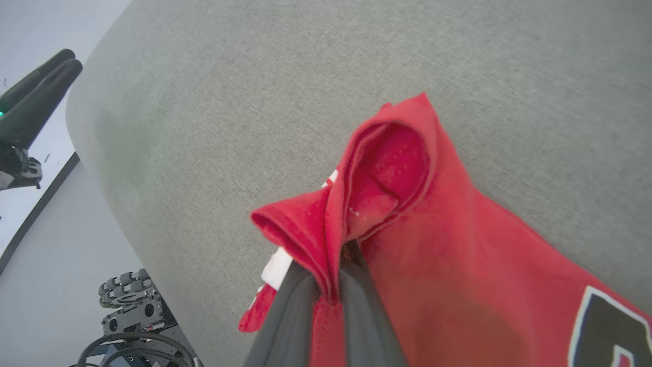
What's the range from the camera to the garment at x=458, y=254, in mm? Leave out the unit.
136
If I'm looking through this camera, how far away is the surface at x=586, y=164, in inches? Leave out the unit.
5.6
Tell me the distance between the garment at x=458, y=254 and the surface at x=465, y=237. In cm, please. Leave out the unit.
1.0
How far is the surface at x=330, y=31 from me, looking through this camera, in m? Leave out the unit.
0.222
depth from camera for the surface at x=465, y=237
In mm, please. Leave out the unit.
136
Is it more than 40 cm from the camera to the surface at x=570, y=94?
No
